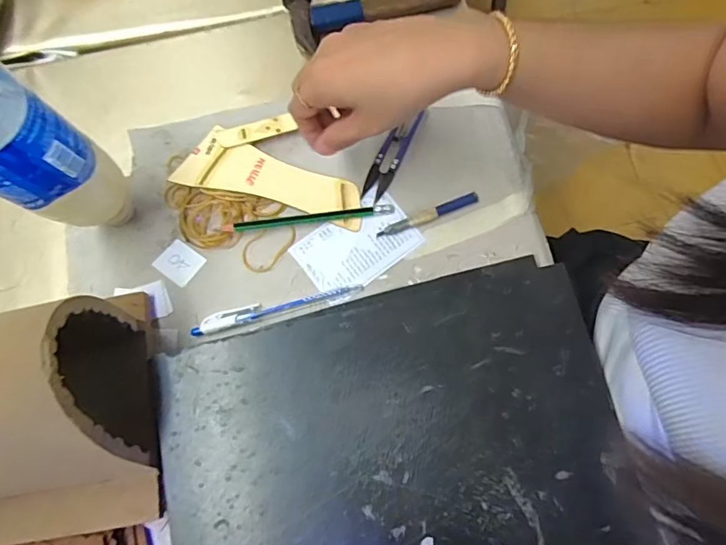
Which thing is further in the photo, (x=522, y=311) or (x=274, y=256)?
(x=274, y=256)

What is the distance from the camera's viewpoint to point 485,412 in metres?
0.34

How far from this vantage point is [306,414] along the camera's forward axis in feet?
1.11

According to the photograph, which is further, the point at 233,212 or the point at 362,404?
the point at 233,212

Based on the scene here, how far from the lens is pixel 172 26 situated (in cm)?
49.0

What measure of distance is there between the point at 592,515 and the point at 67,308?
1.147 feet

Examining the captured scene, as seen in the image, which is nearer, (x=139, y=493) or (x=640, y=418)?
(x=640, y=418)

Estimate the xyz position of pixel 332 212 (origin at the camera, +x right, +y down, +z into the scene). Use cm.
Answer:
(-2.5, -5.0, 41.8)

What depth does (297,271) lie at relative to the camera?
0.41m

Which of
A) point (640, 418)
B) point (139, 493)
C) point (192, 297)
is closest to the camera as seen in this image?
point (640, 418)

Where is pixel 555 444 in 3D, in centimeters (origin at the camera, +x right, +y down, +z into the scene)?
(12.8, 11.4, 33.3)

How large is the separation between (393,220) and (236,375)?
17.6 cm

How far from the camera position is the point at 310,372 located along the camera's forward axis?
34.9 centimetres

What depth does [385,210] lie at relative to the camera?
422mm

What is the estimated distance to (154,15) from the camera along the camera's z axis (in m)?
0.49

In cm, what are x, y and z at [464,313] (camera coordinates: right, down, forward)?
(7.2, 2.9, 35.6)

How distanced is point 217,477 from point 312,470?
63mm

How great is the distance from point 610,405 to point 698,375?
12.5 cm

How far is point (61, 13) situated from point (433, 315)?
0.47 m

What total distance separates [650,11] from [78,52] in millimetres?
1435

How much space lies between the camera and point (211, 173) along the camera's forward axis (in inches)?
16.84

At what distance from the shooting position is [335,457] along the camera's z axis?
0.34 metres

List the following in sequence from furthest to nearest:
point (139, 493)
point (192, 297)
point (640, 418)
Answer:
point (192, 297) → point (139, 493) → point (640, 418)
